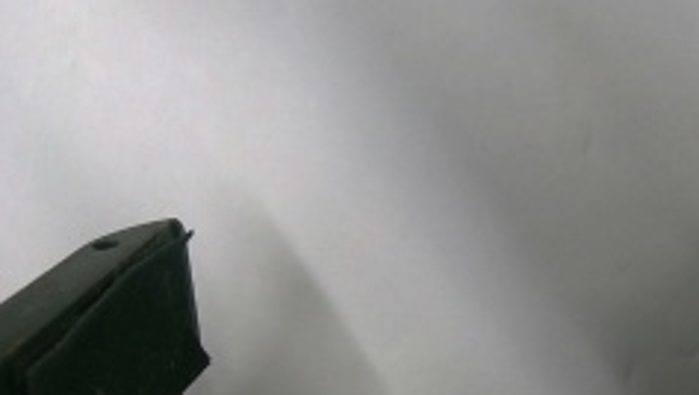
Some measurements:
| the spot at pixel (281, 148) distance from viewpoint (millimetres) | 120 |
| the spot at pixel (402, 169) distance from viewpoint (millimetres) | 114 |
| the spot at pixel (261, 237) distance from viewpoint (millimetres) | 116 |
| the spot at pixel (538, 36) distance from viewpoint (millimetres) | 115 |
| the spot at pixel (550, 328) distance from viewpoint (millimetres) | 103 |
| the spot at pixel (414, 340) distance from viewpoint (millimetres) | 107 |
| depth reading for the spot at pixel (644, 78) (millimetres) | 109 |
